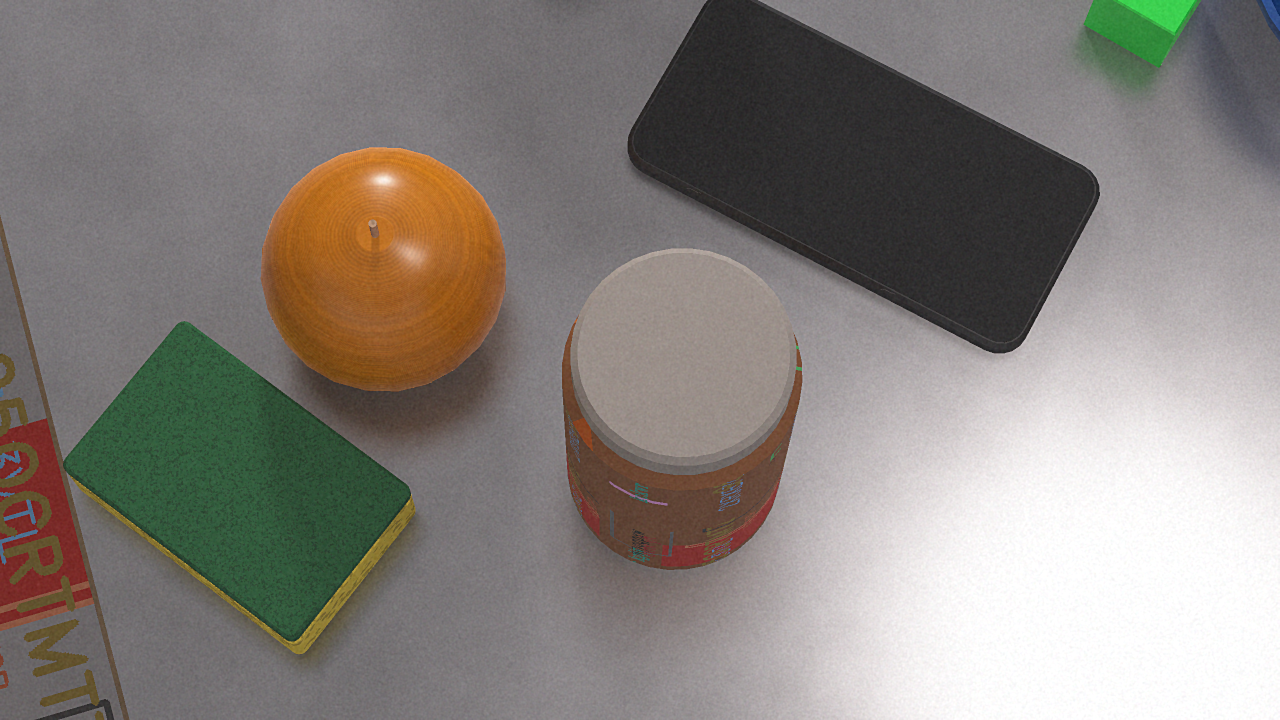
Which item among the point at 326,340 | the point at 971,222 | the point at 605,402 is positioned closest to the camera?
the point at 605,402

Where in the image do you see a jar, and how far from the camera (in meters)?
[679,407], 0.795 meters

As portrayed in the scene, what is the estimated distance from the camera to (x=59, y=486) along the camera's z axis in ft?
5.394

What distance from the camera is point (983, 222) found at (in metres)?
0.946

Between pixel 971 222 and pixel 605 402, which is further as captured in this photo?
pixel 971 222

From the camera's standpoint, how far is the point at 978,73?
969 mm

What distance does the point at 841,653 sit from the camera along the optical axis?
2.998 feet

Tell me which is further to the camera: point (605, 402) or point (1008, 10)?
point (1008, 10)

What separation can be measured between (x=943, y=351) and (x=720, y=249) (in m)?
0.081

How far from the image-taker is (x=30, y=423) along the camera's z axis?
1.654 meters

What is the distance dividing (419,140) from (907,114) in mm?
164

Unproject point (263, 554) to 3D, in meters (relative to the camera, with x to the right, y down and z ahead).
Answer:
(-0.118, 0.061, 0.891)

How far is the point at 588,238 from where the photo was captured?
95.1 centimetres

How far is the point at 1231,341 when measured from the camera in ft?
3.096

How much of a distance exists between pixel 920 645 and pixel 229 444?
229 mm

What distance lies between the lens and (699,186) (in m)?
0.948

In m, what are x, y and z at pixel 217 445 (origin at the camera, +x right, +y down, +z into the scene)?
(-0.133, 0.027, 0.901)

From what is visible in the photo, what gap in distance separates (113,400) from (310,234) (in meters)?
0.087
